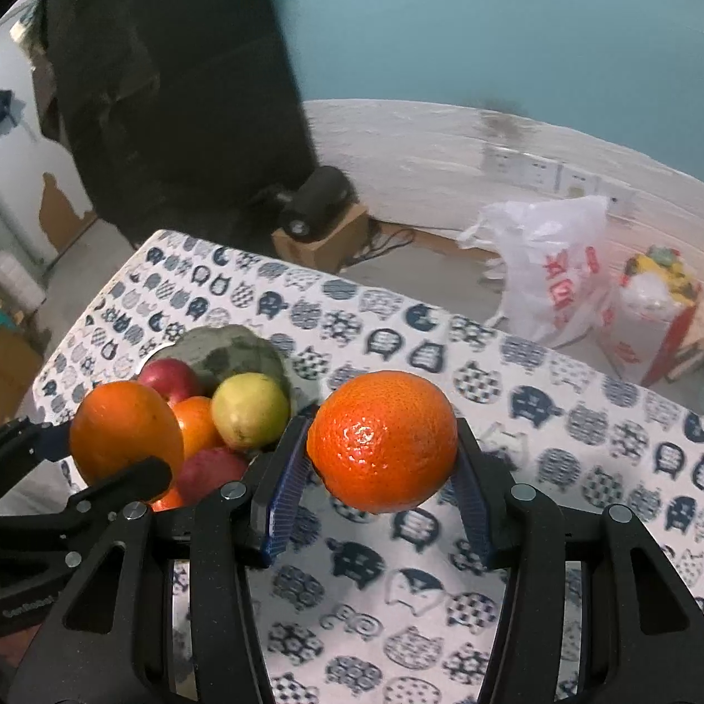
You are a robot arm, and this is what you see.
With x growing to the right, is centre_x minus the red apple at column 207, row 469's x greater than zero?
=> yes
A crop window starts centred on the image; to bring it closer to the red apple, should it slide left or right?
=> left
